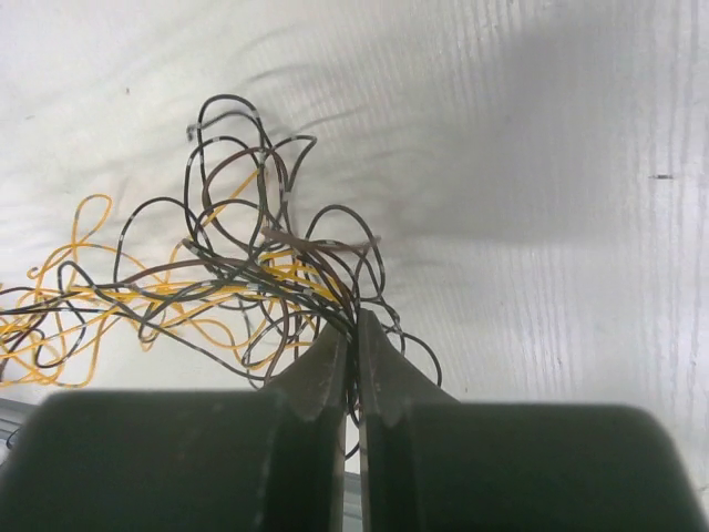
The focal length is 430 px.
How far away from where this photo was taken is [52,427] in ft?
0.105

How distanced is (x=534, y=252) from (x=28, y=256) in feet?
1.160

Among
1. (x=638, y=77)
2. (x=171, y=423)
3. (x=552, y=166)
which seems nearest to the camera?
(x=171, y=423)

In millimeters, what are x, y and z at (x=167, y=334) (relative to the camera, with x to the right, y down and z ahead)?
(-127, 45, 286)

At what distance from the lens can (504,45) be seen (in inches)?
5.29

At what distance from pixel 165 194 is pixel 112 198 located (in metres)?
0.044

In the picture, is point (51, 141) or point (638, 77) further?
point (51, 141)

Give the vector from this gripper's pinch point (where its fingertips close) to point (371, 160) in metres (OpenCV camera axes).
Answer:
(0.007, -0.060, 0.022)

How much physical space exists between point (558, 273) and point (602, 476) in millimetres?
150

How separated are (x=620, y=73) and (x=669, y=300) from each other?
0.083 m

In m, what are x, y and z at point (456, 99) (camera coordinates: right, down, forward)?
(0.034, -0.057, 0.148)

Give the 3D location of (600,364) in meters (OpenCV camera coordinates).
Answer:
(0.102, 0.041, 0.180)

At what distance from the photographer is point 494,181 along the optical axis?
0.158 metres

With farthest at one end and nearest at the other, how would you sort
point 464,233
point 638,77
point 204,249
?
point 204,249 → point 464,233 → point 638,77

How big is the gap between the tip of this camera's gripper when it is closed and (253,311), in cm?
11.5

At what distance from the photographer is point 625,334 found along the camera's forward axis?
169 mm

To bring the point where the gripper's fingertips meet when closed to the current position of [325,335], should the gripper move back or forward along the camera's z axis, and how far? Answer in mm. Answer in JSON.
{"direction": "back", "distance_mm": 36}

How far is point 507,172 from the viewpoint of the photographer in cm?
15.4

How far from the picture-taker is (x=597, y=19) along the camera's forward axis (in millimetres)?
122

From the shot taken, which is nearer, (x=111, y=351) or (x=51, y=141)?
(x=51, y=141)

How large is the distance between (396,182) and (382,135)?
0.019 metres

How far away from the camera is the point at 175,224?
0.778 ft

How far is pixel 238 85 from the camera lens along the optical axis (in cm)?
17.8

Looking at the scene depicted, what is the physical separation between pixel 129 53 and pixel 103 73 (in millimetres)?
22

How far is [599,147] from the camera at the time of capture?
139 mm

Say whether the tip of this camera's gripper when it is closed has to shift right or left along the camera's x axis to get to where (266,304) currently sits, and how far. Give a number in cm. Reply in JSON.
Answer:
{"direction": "left", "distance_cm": 4.9}
